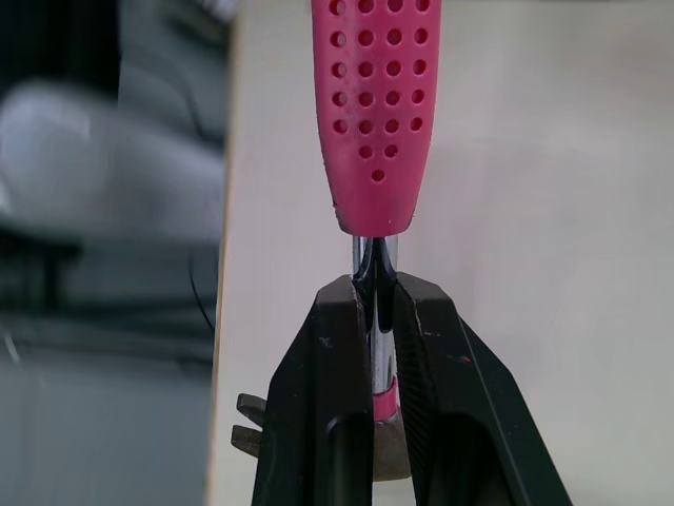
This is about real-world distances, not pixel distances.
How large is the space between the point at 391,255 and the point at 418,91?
3.5 centimetres

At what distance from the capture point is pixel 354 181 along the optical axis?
80mm

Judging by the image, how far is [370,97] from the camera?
7.3 cm

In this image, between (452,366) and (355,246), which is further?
(355,246)

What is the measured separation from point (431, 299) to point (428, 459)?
29mm

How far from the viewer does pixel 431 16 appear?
0.069 m

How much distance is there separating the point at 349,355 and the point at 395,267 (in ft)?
0.115

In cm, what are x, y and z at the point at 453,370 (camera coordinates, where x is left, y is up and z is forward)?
(-1.7, -1.8, 6.2)

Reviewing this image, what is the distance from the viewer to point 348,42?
0.069m

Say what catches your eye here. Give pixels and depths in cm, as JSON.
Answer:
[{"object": "hammer", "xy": [375, 105], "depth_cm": 7.3}]

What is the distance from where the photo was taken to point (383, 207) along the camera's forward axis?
0.081m

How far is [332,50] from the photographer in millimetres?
70

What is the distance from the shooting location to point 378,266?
9.1 cm

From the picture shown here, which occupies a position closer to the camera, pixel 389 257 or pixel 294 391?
pixel 294 391

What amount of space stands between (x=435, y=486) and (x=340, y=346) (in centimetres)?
2.6

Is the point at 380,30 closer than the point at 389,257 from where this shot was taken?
Yes

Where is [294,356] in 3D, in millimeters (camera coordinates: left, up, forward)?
(8, -18, 70)

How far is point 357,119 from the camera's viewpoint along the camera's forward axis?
74 mm
